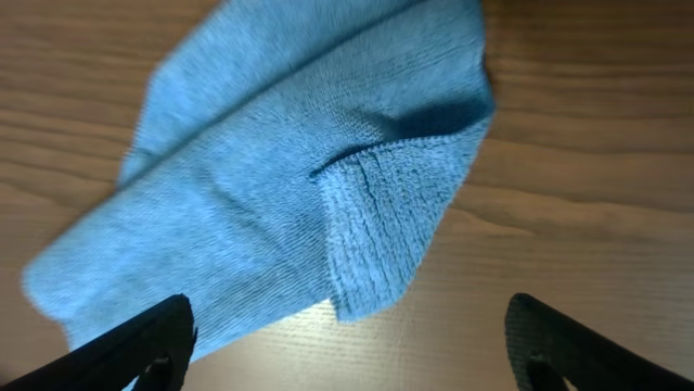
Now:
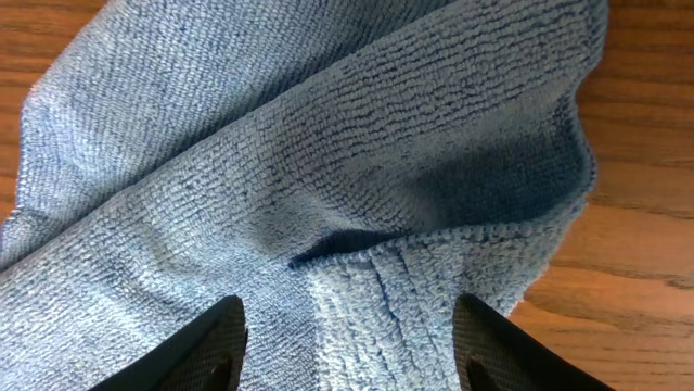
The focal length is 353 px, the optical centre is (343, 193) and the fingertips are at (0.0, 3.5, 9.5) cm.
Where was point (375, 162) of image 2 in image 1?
[360, 100]
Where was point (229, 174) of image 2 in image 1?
[278, 109]
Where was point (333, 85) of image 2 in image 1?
[336, 58]
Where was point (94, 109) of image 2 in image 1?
[197, 78]
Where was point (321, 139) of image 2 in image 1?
[330, 85]
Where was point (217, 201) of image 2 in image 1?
[270, 126]
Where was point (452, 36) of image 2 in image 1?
[400, 30]
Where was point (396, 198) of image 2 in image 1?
[373, 123]
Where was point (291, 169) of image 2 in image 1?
[313, 103]
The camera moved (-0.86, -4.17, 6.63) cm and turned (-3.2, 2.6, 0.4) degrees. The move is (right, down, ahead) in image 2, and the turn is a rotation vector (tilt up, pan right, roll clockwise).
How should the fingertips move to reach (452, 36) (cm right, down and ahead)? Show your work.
Same point in image 1: (400, 30)
Lens distortion: small
Corrected for the turn = (400, 30) rotated by (3.2, -2.6, -0.4) degrees = (384, 6)
Shift in x = 384 - 452 = -68 px
Pixels from centre = 384 - 343 = 41 px
Depth = (focal length * move right - pixels from centre * move ahead) / shift = (353 * (-0.86) - 41 * 6.63) / (-68) = (-303.58 - 271.83) / (-68) = -575.41 / (-68) = 8.5 cm
Right of the camera = (x - centre x) * depth / focal length = (452 - 343) * 8.5 / 353 = 2.6 cm
Down from the camera = (y - centre y) * depth / focal length = (36 - 193) * 8.5 / 353 = -3.8 cm
From the fingertips = (right, down, depth) - fingertips = (2.6, -3.8, 8.5) - (0.0, 3.5, 9.5) = (2.6, -7.3, -1.0) cm
Would the fingertips close on that exact spot? no
